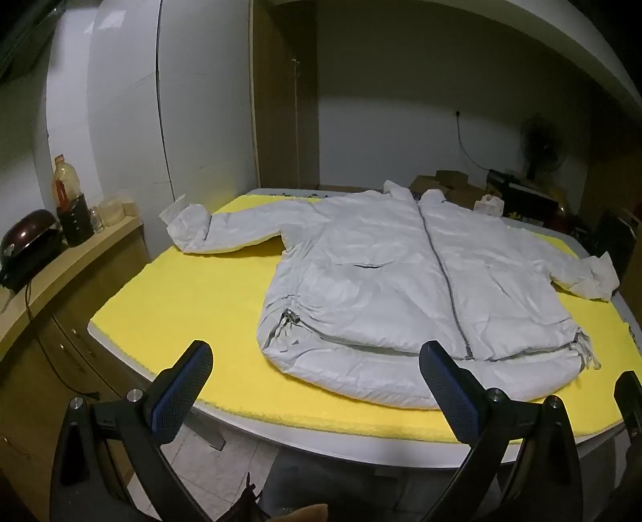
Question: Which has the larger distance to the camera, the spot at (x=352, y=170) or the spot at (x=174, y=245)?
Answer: The spot at (x=352, y=170)

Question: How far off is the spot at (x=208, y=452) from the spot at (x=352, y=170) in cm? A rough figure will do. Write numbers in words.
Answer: Two hundred thirty-four centimetres

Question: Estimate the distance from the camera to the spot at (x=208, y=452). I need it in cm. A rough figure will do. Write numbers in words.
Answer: Seventy-three centimetres

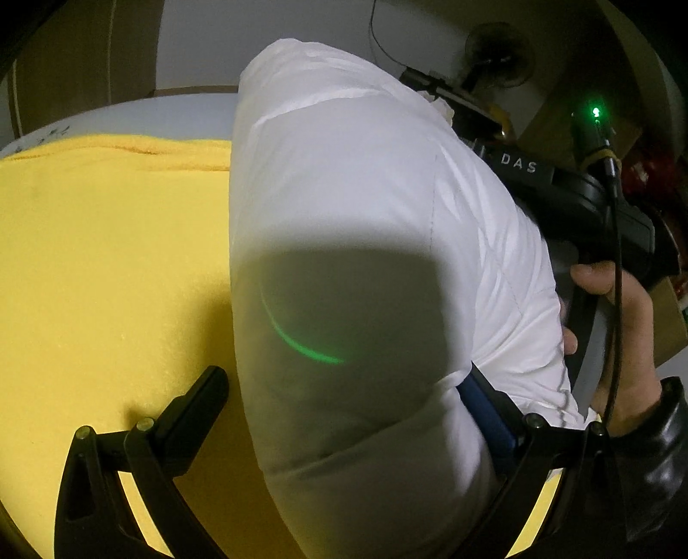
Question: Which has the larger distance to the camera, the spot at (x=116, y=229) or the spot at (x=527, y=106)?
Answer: The spot at (x=527, y=106)

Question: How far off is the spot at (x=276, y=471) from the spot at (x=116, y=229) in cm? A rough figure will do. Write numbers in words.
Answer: Sixteen centimetres

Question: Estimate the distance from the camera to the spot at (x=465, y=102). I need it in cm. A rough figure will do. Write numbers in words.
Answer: One hundred eleven centimetres

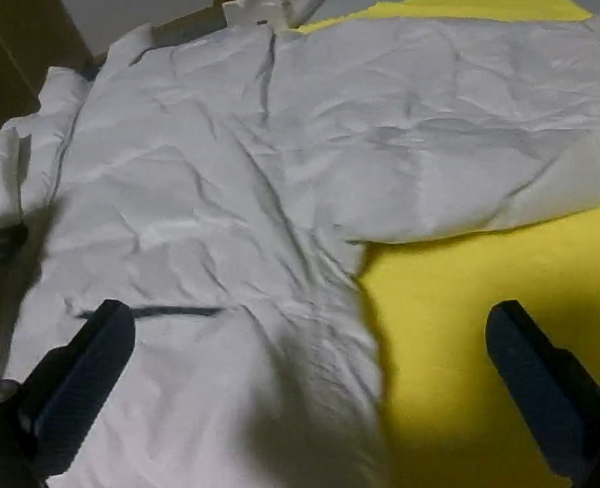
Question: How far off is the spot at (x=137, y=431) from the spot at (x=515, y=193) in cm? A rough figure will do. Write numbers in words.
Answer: Twenty-one centimetres

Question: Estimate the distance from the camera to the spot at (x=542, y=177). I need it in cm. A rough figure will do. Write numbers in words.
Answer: Nineteen centimetres

